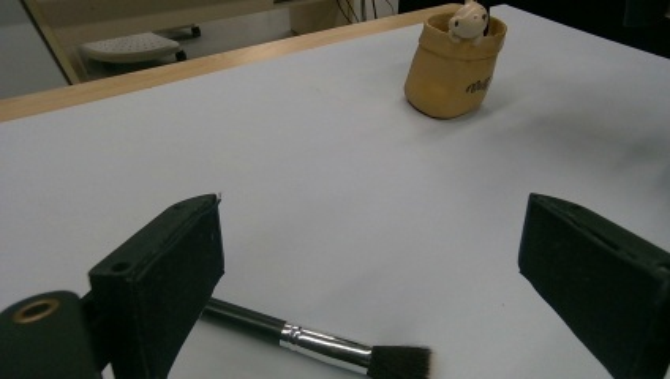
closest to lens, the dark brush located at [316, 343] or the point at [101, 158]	The dark brush located at [316, 343].
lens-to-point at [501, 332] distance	18.6 centimetres.
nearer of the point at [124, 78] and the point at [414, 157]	The point at [414, 157].
